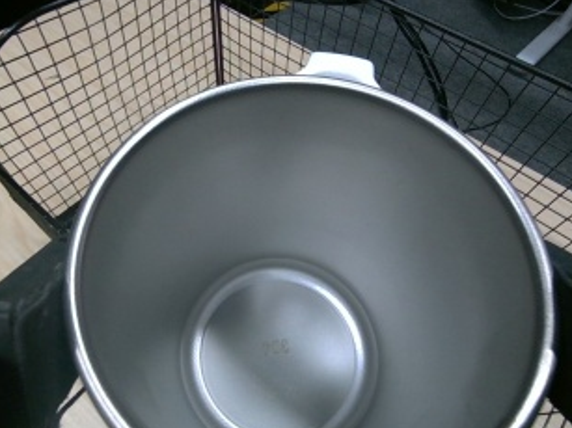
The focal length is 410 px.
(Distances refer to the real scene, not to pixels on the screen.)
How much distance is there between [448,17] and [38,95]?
149.7 centimetres

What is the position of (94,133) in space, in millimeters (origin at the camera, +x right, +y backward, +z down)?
(-182, -370, -77)

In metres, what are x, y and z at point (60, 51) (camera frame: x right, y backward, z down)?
(-0.250, -0.430, -0.181)

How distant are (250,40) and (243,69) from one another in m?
0.049

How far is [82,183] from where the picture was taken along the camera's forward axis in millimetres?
339

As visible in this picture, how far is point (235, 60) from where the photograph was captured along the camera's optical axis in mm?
443

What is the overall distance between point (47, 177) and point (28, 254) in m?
0.071

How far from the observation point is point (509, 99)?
1.271 meters

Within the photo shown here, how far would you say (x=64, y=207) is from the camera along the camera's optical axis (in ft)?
1.066

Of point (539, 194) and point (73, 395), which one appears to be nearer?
point (73, 395)

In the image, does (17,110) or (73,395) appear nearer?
(73,395)

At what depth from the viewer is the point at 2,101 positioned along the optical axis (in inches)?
15.14

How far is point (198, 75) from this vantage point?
428mm

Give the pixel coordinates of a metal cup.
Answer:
[310,263]

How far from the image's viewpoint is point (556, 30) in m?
1.394

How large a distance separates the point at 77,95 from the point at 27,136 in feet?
0.216

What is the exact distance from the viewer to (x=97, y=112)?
38.3 cm

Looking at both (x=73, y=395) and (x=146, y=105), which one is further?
(x=146, y=105)
